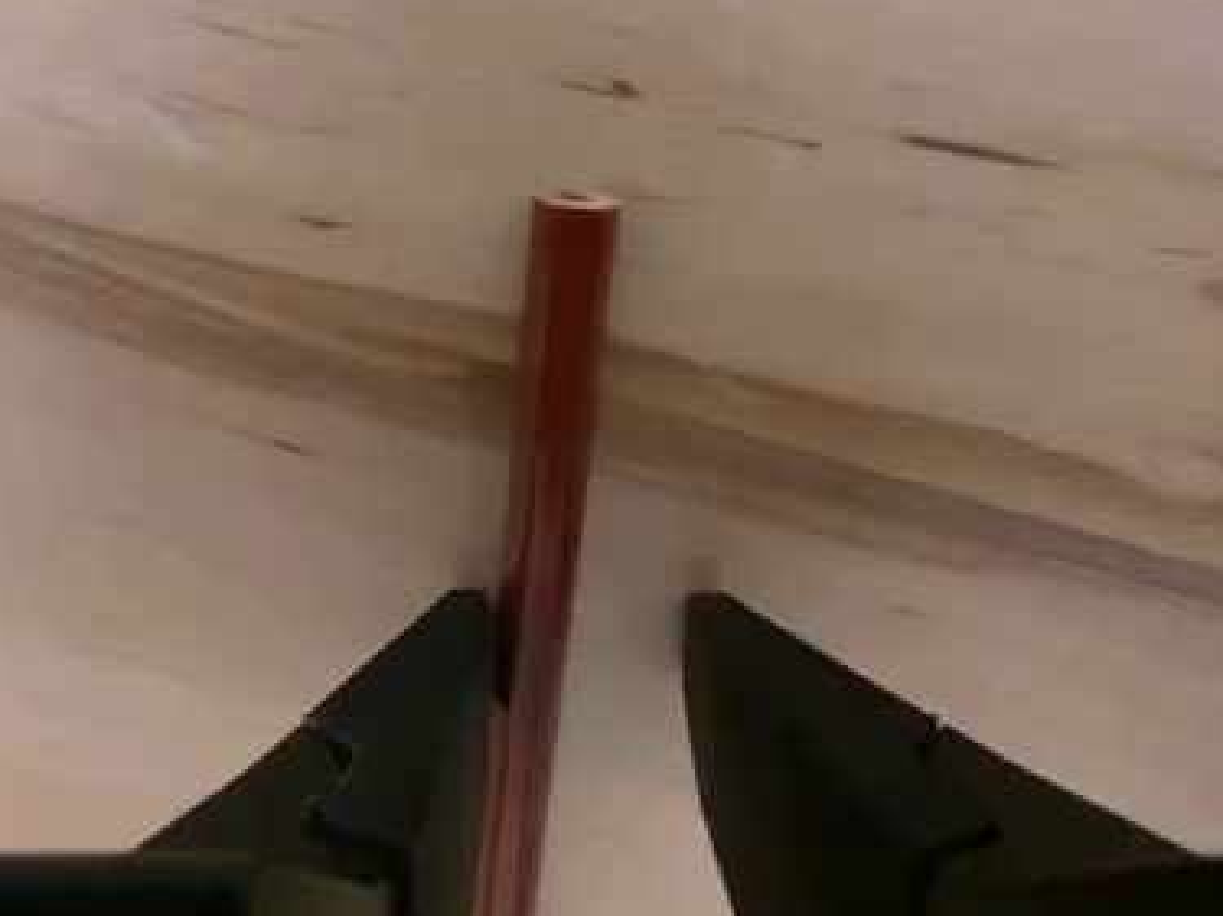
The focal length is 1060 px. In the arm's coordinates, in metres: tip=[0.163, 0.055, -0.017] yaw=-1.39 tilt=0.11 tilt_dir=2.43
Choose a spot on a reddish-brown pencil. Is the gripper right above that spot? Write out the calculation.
Reddish-brown pencil: pixel (569, 216)
Where the gripper would land: (602, 627)
Gap right in the image ≈ -0.005 m
Gap up in the image ≈ 0.046 m
Image right, in the arm's axes = (cos(yaw), sin(yaw)) = (cos(-1.39), sin(-1.39)) = (0.180, -0.984)
Image up, in the arm's axes = (-sin(yaw), cos(yaw)) = (0.984, 0.180)
Move = gap right · image right + gap up · image up = -0.005 · (0.180, -0.984) + 0.046 · (0.984, 0.180) = (0.044, 0.013) m
Target = tip + move = (0.163, 0.055) + (0.044, 0.013) = (0.207, 0.068) m
Distance to move = √(0.044² + 0.013²) = 0.046 m
Lined up (within 0.02 m)? 0.046 ≥ 0.02, so no
